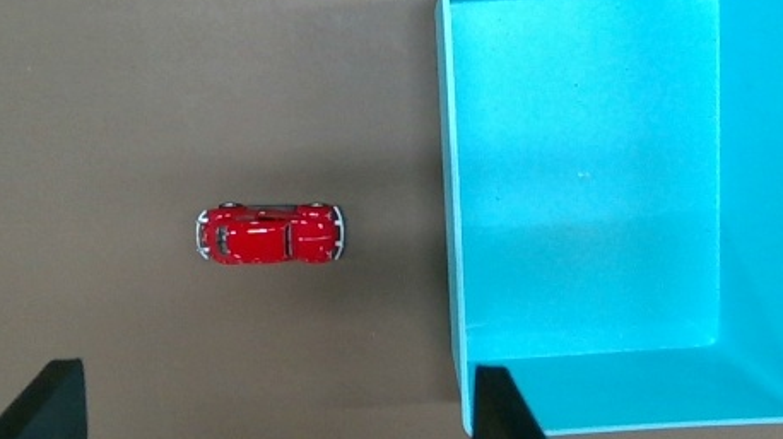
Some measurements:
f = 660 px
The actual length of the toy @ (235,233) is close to 12cm.
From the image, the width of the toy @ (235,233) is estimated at 4cm.
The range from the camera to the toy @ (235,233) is 50cm.
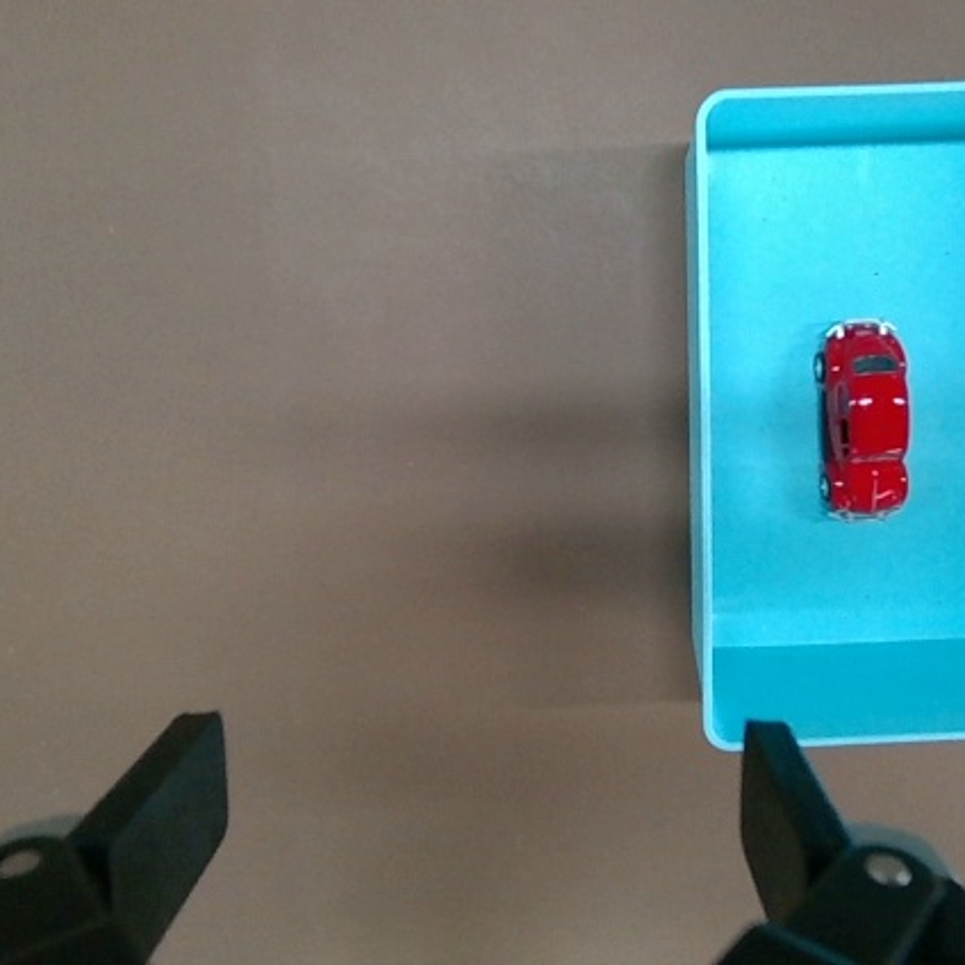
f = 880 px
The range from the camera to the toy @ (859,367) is 48cm.
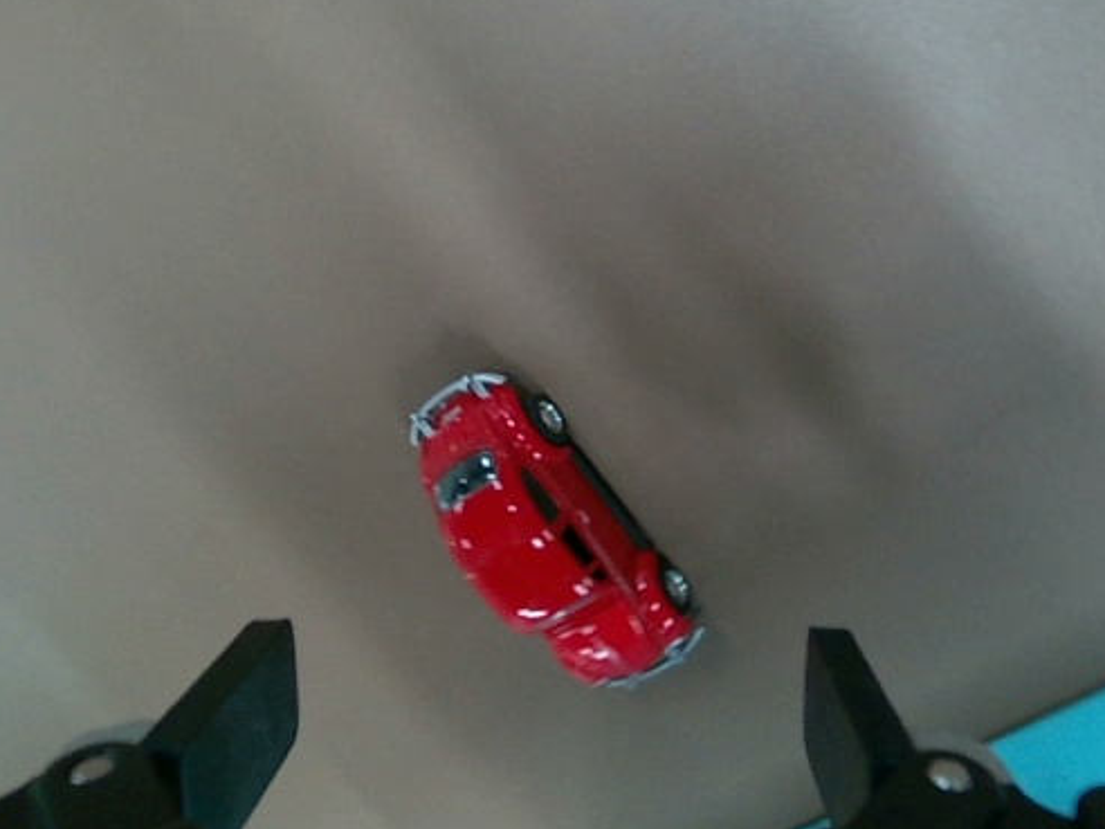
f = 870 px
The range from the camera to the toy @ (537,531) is 25cm.
